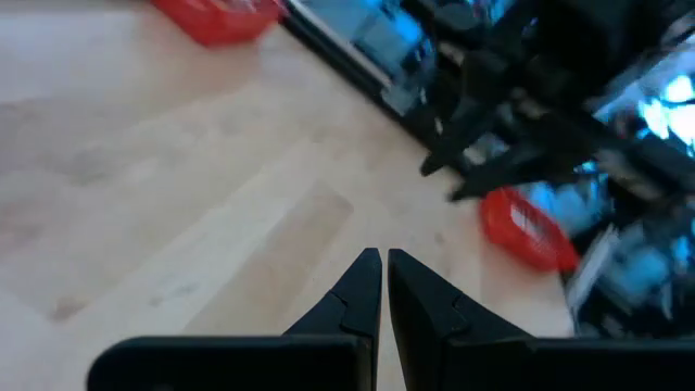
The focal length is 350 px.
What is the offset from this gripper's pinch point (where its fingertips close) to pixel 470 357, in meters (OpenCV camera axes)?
(0.007, 0.004, -0.059)

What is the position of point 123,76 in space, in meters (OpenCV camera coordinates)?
(-0.201, -0.109, 0.308)

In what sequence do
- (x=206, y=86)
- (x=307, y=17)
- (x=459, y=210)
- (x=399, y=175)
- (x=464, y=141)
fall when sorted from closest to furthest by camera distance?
1. (x=464, y=141)
2. (x=206, y=86)
3. (x=399, y=175)
4. (x=459, y=210)
5. (x=307, y=17)

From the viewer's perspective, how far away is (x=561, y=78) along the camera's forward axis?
20.5 cm

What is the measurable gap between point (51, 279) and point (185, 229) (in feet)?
0.26

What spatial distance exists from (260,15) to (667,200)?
1.516 ft

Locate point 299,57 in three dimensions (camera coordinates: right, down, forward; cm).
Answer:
(-8.1, -22.6, 55.8)

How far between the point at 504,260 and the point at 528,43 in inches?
14.73

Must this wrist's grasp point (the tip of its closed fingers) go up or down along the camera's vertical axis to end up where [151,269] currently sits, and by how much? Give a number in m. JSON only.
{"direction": "down", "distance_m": 0.025}

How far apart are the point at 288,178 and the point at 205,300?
0.15m

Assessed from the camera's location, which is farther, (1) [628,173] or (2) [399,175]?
(2) [399,175]

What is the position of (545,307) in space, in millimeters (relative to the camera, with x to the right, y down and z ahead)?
(278, 155, 498)

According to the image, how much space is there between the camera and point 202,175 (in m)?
0.29

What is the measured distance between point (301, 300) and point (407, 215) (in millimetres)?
211

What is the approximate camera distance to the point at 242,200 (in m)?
0.30

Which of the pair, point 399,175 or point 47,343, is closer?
point 47,343

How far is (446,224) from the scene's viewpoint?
1.594ft

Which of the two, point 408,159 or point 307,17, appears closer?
point 408,159

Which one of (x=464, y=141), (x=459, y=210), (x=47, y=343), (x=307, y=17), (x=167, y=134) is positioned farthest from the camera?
(x=307, y=17)

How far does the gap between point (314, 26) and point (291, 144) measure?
0.36m

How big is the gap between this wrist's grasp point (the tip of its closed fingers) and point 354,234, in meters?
0.25

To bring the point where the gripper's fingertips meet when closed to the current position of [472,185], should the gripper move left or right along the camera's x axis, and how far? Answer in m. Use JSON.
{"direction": "right", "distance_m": 0.064}

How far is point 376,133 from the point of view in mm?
541

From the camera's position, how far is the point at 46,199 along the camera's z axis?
20.8 cm

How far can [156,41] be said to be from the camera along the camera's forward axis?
36.8 centimetres

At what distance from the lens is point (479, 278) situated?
0.44m

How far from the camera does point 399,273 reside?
3.49 inches
